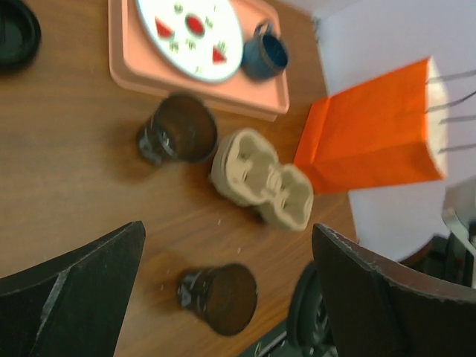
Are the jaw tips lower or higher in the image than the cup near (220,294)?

The jaw tips are higher in the image.

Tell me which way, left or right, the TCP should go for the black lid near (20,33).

Easy: left.

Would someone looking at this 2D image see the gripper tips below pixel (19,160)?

Yes.

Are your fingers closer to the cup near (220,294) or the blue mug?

The nearer one: the cup.

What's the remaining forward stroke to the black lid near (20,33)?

Around 24.0 cm forward.

